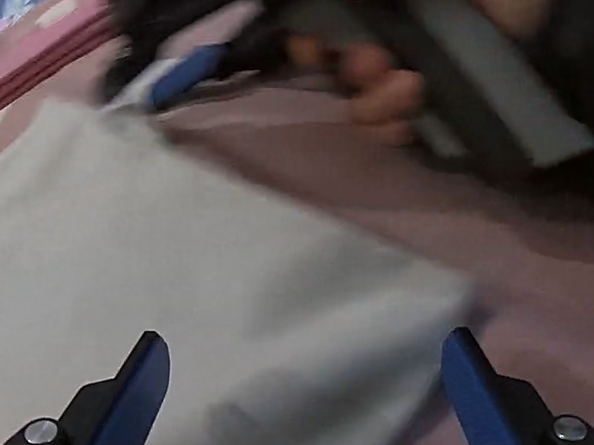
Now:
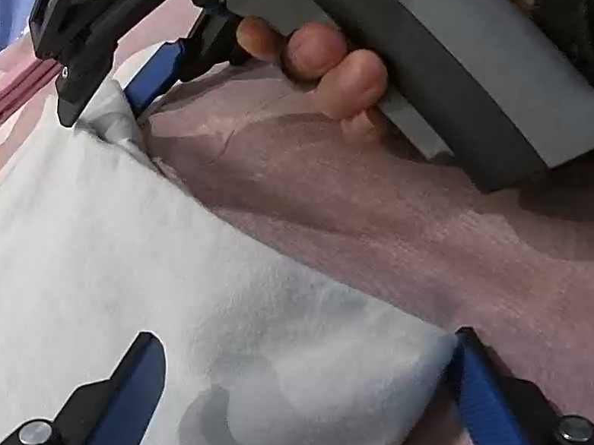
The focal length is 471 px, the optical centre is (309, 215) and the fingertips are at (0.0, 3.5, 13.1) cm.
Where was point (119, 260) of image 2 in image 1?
[132, 246]
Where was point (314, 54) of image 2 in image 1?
[363, 68]
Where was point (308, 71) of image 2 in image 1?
[352, 81]
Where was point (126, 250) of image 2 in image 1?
[141, 236]
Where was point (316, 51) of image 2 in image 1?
[365, 65]
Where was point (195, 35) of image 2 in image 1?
[240, 41]
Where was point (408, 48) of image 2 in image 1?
[439, 74]
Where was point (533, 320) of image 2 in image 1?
[519, 291]
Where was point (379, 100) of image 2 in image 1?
[412, 108]
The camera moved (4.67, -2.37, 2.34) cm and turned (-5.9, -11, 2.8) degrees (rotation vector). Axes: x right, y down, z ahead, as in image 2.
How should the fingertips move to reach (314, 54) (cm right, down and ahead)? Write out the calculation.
Same point in image 1: (363, 68)
Lens distortion: small
Corrected for the turn = (363, 68) rotated by (5.9, 11, -2.8) degrees = (453, 0)
Disparity in x = 453 - 314 = 139 px
Pixels from centre = 453 - 309 = 144 px
Depth = (focal length × move right - pixels from centre × move ahead) / disparity = (471 × 4.67 - 144 × 2.34) / 139 = (2199.57 - 336.96) / 139 = 1862.61 / 139 = 13.4 cm
Right of the camera ≈ 0.2 cm
Down from the camera ≈ -4.8 cm
From the fingertips = (right, down, depth) - fingertips = (0.2, -4.8, 13.4) - (0.0, 3.5, 13.1) = (0.2, -8.3, 0.3) cm
If I closed now, would that point be between the fingertips? no
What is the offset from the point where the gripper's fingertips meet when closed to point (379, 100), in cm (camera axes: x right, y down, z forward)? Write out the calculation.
Same point in image 1: (412, 108)
Lens distortion: small
Corrected for the turn = (412, 108) rotated by (5.9, 11, -2.8) degrees = (510, 39)
Disparity in x = 510 - 379 = 131 px
Pixels from centre = 510 - 309 = 201 px
Depth = (focal length × move right - pixels from centre × move ahead) / disparity = (471 × 4.67 - 201 × 2.34) / 131 = (2199.57 - 470.34) / 131 = 1729.23 / 131 = 13.2 cm
Right of the camera = (x - centre x) × depth / focal length = (379 - 309) × 13.2 / 471 = 2.0 cm
Down from the camera = (y - centre y) × depth / focal length = (100 - 215) × 13.2 / 471 = -3.2 cm
From the fingertips = (right, down, depth) - fingertips = (2.0, -3.2, 13.2) - (0.0, 3.5, 13.1) = (2.0, -6.7, 0.1) cm
If I closed now, would that point be between the fingertips? no
